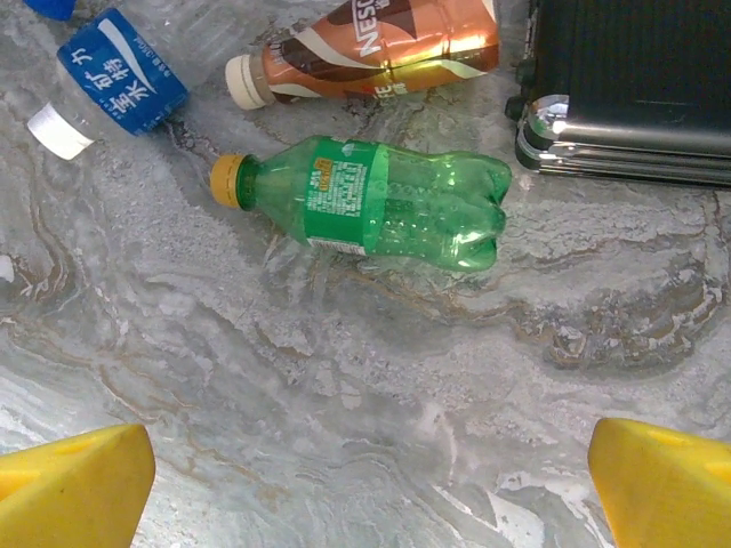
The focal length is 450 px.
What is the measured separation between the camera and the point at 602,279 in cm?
25.2

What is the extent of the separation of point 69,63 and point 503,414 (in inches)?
12.37

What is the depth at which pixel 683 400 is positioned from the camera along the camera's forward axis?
0.234 meters

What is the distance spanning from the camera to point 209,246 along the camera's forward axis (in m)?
0.287

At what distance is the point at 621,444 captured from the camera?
8.3cm

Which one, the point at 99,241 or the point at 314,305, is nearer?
the point at 314,305

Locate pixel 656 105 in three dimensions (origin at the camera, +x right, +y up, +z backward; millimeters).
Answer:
(132, 77, -201)

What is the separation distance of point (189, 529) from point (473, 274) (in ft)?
0.719

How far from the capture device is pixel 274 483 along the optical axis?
9.90 inches

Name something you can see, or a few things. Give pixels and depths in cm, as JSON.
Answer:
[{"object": "green bottle", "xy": [388, 206], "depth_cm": 21.9}, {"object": "brown bottle", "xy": [366, 51], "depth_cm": 24.4}]

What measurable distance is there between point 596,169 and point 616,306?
0.252 ft

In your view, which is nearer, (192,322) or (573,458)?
(573,458)

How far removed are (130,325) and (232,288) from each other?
0.071 m

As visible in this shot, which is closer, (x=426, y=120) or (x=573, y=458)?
(x=573, y=458)

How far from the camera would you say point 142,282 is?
28.8cm

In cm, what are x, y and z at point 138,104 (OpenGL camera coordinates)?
(-13.9, 10.3, -26.8)

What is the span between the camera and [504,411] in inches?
9.60

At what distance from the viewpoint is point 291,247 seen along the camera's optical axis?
28.0cm
